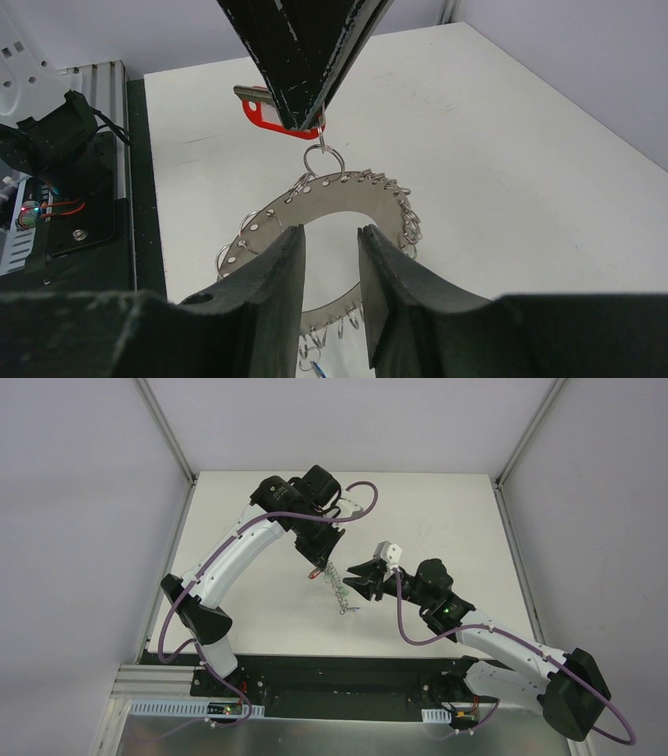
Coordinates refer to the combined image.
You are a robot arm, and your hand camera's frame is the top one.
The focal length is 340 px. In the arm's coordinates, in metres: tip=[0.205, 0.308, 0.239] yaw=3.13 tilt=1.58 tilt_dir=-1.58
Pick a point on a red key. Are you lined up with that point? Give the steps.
Red key: at (263, 110)
Going straight down, the gripper lands at: (327, 364)
Offset right in the image ~ -0.037 m
Offset up in the image ~ 0.064 m
Image right, in the arm's axes = (cos(yaw), sin(yaw)) = (cos(3.13), sin(3.13)) = (-1.000, 0.012)
Image up, in the arm's axes = (-sin(yaw), cos(yaw)) = (-0.012, -1.000)
Move = offset right * image right + offset up * image up = -0.037 * (-1.000, 0.012) + 0.064 * (-0.012, -1.000) = (0.036, -0.064) m
Goal = tip + move = (0.205, 0.308) + (0.036, -0.064) = (0.241, 0.244) m
Length of the move = sqrt(0.036**2 + (-0.064)**2) = 0.073 m
Lined up (within 0.02 m)? 0.073 >= 0.02, so no
